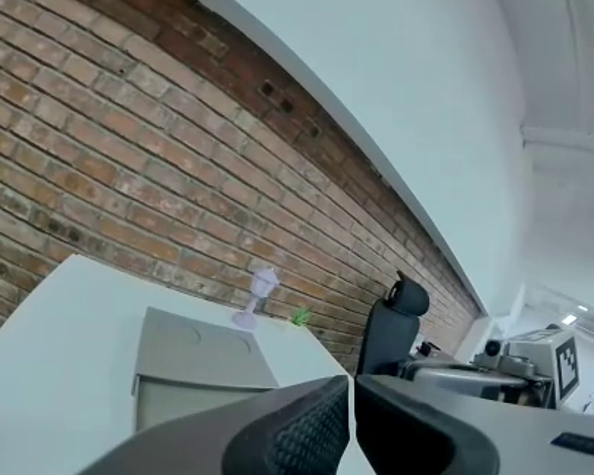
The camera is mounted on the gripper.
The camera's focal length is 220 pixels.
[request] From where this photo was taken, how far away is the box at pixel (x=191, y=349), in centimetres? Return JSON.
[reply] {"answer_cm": 35.1}
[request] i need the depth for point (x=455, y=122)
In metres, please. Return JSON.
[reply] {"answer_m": 0.789}
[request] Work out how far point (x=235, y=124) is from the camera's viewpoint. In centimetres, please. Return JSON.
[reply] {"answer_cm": 58.9}
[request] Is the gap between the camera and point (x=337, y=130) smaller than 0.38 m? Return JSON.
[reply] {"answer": false}
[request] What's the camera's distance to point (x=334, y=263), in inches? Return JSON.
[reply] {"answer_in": 33.7}
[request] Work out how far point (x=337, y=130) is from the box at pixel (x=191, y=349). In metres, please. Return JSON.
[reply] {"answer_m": 0.732}
